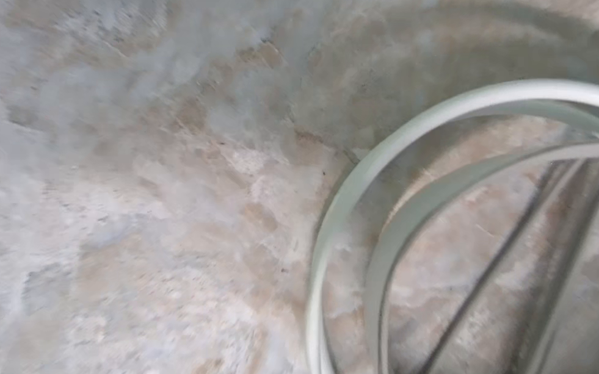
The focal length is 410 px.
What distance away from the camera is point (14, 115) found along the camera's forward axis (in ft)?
0.550

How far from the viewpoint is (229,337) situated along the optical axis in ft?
0.574

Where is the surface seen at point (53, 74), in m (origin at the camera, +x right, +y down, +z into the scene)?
(-0.101, -0.044, 0.169)

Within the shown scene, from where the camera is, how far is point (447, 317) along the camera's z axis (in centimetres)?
18.3

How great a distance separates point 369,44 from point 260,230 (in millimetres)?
90

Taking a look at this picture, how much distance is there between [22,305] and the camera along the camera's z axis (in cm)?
16.8

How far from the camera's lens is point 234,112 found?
0.574ft

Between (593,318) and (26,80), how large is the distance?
0.872 ft

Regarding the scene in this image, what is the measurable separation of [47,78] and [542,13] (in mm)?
220

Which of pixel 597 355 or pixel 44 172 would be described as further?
pixel 597 355

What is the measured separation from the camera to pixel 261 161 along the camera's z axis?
17.6 centimetres

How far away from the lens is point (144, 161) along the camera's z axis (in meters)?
0.172

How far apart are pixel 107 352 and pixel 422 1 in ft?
0.639

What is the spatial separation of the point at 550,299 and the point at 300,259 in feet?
0.379

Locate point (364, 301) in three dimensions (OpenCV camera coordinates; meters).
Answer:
(0.028, 0.045, 0.177)

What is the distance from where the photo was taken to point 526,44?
18.7 centimetres

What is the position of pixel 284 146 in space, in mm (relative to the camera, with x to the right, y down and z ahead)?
(-7, -17, 177)

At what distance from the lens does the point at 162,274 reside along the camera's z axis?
0.173 meters

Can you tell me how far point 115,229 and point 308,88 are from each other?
9.8 cm

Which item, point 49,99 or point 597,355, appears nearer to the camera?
point 49,99

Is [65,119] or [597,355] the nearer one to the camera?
[65,119]
